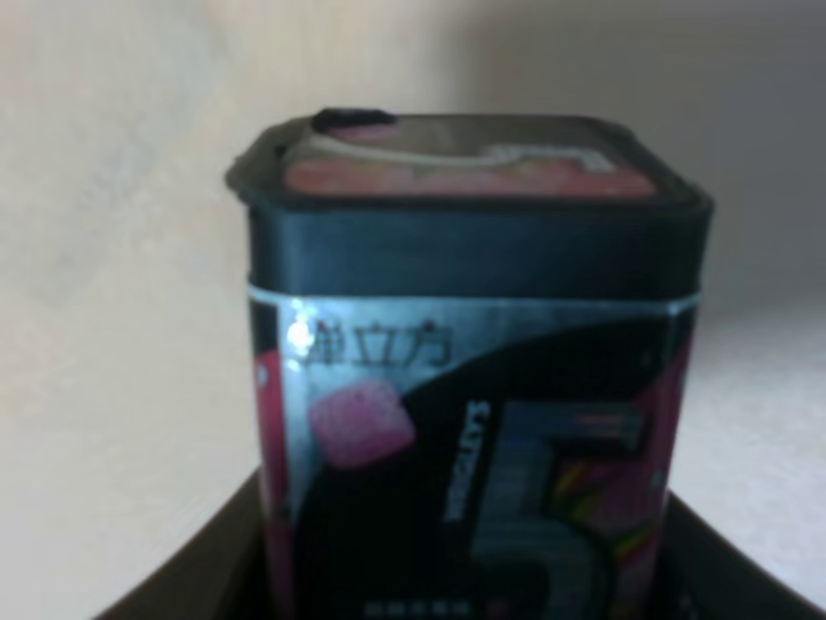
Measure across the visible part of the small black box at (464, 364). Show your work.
Real size ~ 4.0 cm
Edges: (254, 364), (687, 364)
Size in pixels = 687 - 254 = 433 px
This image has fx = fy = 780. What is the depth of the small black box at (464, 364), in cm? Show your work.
Depth = focal length * real size / size in pixels = 780 * 4.0 / 433 = 7.2 cm
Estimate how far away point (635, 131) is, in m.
0.14
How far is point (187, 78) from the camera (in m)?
0.14
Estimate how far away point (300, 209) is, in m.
0.07
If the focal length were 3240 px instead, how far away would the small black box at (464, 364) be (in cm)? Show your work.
Depth = focal length * real size / size in pixels = 3240 * 4.0 / 433 = 29.9 cm
